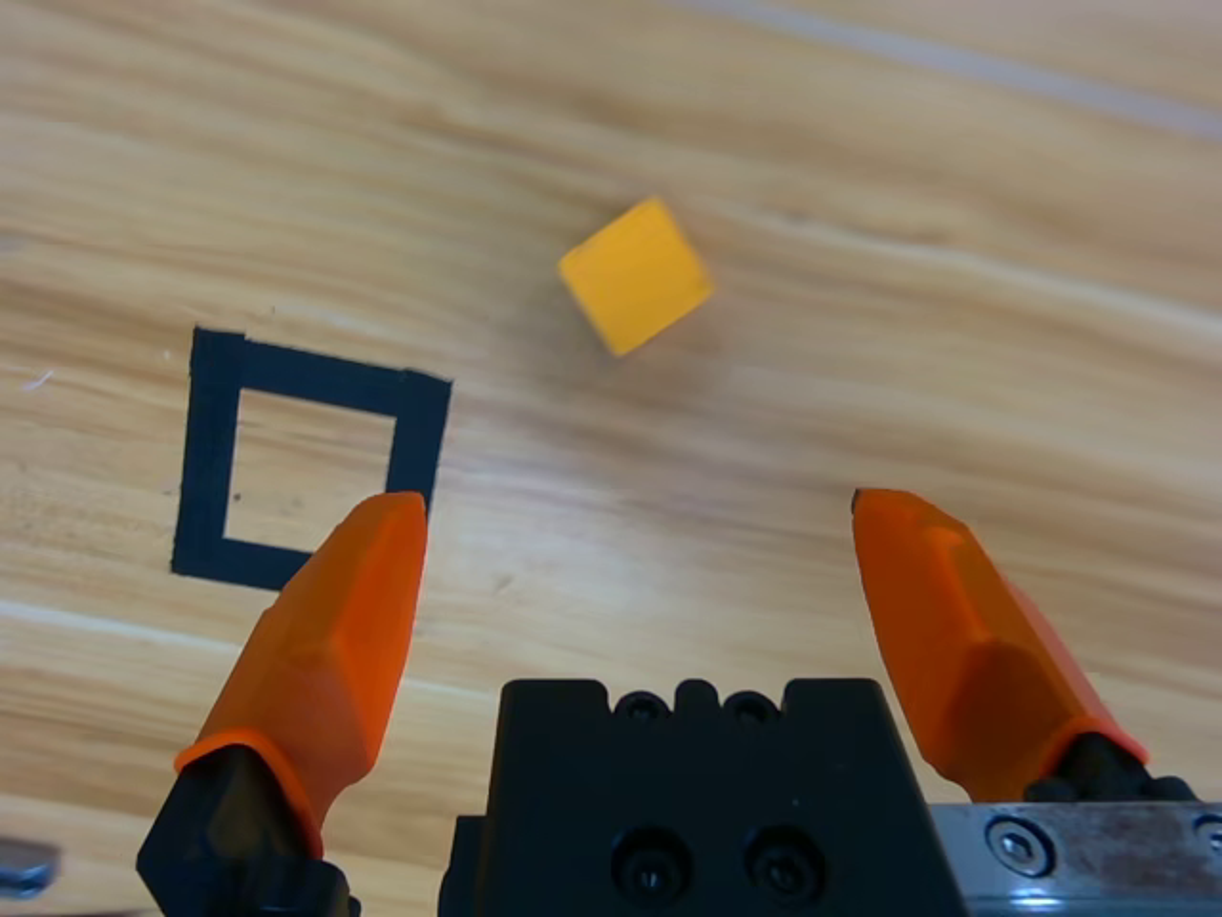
Q1. If the image were rotated a full 360 degrees, which side would the tape square be on, right or left?
A1. left

Q2. If this photo were flipped top to bottom, which half would the tape square appear in, left or right?
A2. left

Q3. If pixel rows were numbered from the bottom of the photo upward, which of the yellow cube at (634, 277) or the tape square would sit on a higher-numbered row?
A3. the yellow cube

